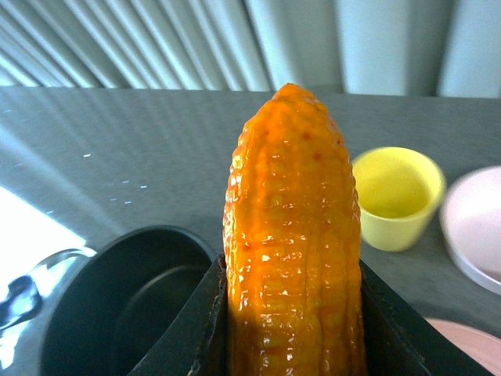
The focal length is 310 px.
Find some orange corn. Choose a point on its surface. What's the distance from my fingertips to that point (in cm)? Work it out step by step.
Where the fingertips would meet: at (275, 261), depth ≈ 10.0 cm
Orange corn: at (294, 227), depth ≈ 7.5 cm
Forward = object depth - fingertip depth = 7.5 - 10.0 = -2.5 cm
Right of the fingertips ≈ 0.3 cm
Down from the fingertips ≈ -1.4 cm
Straight-line distance = √(forward² + right² + down²) = √((-2.5)² + 0.3² + (-1.4)²) = 2.9 cm
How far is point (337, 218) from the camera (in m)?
0.078
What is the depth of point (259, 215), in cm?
7.7
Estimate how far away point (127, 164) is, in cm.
52.0
